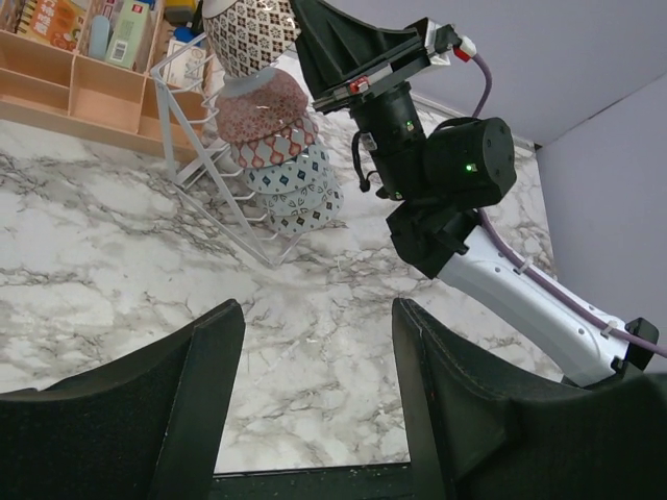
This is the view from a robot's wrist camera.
Okay, the spot at (534,204) versus the spot at (142,457): which one's closer to the camera? Answer in JSON.
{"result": "spot at (142,457)"}

Depth to the spot at (535,399), please. [millimetres] Roughly is fine. Answer in JSON.
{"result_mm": 45}

nearer the camera? the spot at (383,53) or the spot at (261,314)
Answer in JSON.
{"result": "spot at (383,53)"}

